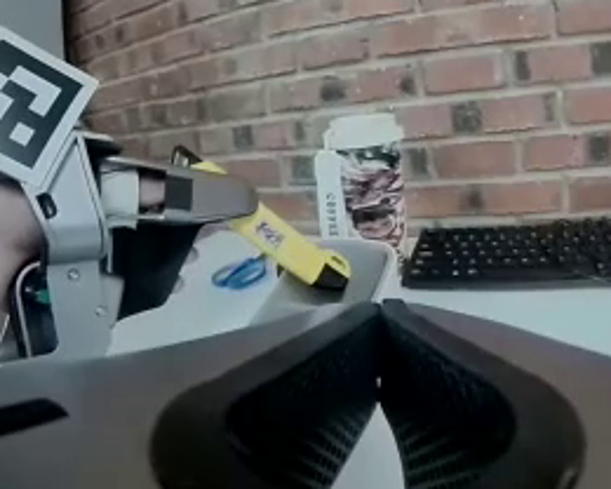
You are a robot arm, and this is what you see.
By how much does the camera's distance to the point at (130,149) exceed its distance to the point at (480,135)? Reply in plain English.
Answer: Seen from the camera, the point at (130,149) lies further off than the point at (480,135) by about 0.318 meters.
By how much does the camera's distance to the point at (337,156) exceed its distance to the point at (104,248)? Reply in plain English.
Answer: Seen from the camera, the point at (337,156) lies further off than the point at (104,248) by about 0.191 meters.
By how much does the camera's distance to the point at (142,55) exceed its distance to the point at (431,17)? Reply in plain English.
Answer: Seen from the camera, the point at (142,55) lies further off than the point at (431,17) by about 0.247 meters.
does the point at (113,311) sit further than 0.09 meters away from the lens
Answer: yes
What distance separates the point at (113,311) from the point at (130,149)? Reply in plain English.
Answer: The 3D distance between the point at (113,311) and the point at (130,149) comes to 0.627 meters.
